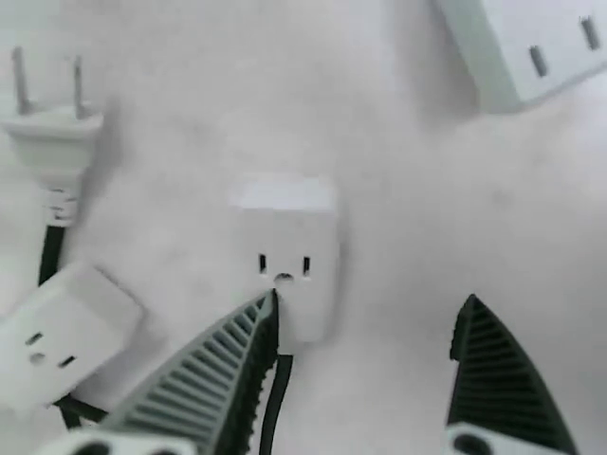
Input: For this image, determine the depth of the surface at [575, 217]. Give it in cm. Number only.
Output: 12.5
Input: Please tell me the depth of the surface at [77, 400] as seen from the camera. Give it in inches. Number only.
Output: 6.0
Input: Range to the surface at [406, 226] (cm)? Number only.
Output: 12.6
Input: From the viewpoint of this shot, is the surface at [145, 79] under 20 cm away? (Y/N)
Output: Y
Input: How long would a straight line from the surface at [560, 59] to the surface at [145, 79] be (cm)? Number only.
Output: 9.8
